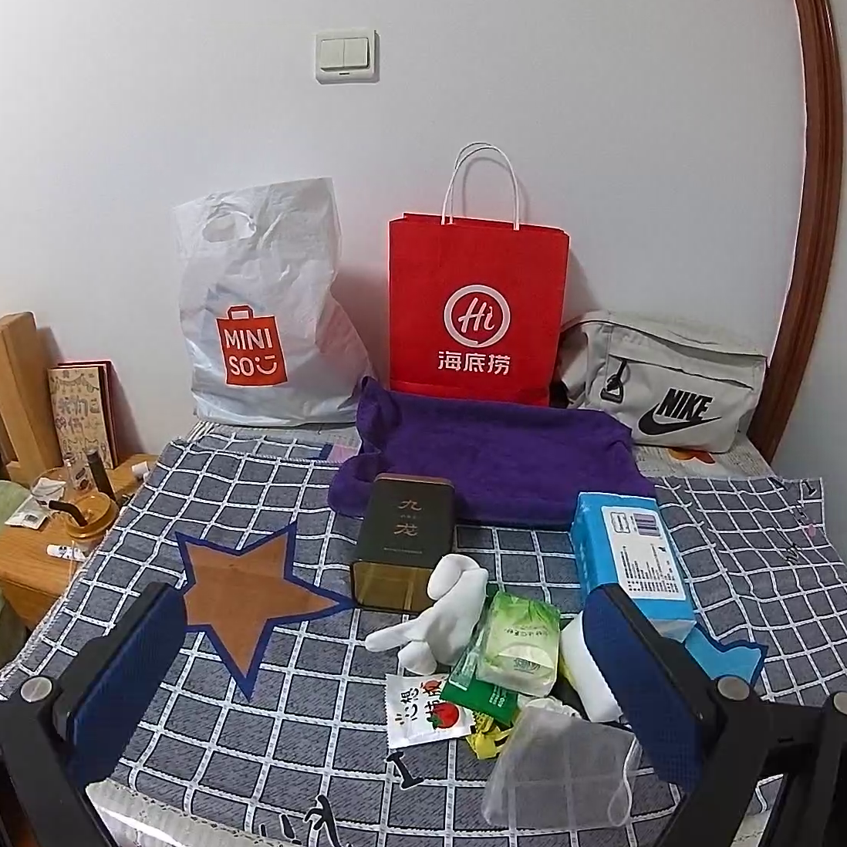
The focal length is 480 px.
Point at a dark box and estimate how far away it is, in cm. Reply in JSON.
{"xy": [408, 523], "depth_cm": 40.0}
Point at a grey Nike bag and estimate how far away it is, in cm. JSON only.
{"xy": [683, 384], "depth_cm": 57.1}
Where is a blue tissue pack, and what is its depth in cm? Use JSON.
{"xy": [618, 534], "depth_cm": 39.2}
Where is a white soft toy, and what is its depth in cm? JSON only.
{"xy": [438, 635], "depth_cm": 31.8}
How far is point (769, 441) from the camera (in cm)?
69.9
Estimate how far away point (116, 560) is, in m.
0.409
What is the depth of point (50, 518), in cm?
68.8
